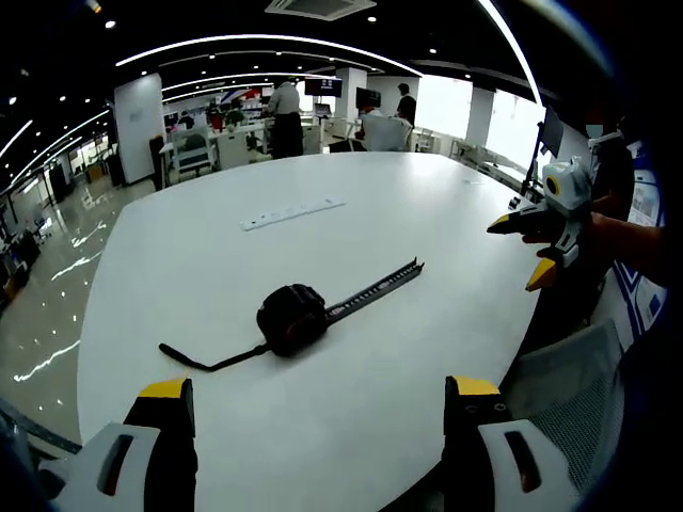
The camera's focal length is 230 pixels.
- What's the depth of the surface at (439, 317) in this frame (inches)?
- ~13 in
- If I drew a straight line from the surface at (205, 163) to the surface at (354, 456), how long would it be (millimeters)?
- ~3130 mm
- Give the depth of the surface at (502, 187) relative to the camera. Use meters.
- ~1.12 m
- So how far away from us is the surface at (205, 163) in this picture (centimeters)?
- ~236 cm
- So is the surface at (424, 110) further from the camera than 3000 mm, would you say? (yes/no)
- yes
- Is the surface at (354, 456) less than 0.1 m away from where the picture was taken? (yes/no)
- no
